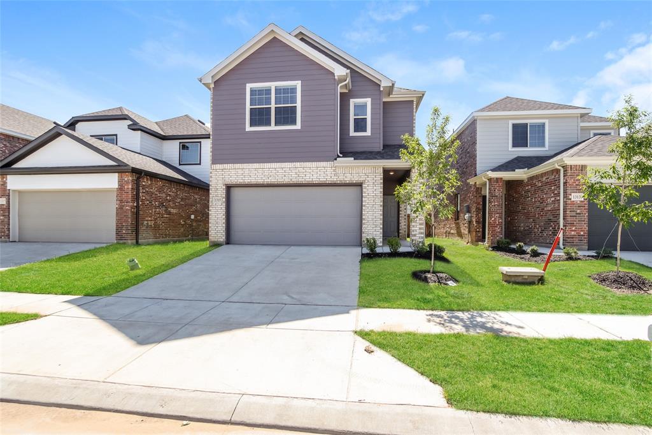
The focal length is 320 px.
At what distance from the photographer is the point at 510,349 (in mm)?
4297

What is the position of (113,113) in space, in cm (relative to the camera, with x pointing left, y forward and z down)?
(1354, 2033, -662)

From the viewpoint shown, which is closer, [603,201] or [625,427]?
[625,427]

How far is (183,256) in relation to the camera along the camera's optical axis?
11094mm

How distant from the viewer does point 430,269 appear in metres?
8.64

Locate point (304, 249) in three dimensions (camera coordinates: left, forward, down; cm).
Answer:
(79, 1191, 120)

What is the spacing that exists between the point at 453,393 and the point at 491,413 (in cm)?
37

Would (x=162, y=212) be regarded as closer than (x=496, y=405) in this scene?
No

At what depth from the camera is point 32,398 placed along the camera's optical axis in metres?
3.48

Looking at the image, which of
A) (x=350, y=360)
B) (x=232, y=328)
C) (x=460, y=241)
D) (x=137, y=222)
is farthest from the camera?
(x=460, y=241)

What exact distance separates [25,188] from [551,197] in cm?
2264

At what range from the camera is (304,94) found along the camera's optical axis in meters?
12.7

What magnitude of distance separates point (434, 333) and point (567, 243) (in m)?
10.5

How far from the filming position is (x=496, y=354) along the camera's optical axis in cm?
415

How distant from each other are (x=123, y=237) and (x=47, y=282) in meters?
5.55

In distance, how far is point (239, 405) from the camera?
127 inches

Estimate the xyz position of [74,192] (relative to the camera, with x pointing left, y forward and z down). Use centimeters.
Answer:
(1124, 1427, -109)

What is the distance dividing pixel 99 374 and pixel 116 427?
105cm

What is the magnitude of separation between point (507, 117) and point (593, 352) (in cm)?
1479

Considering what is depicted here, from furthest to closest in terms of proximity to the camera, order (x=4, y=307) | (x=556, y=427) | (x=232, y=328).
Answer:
(x=4, y=307) → (x=232, y=328) → (x=556, y=427)

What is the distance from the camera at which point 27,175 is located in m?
14.2

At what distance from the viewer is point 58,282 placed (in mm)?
8047
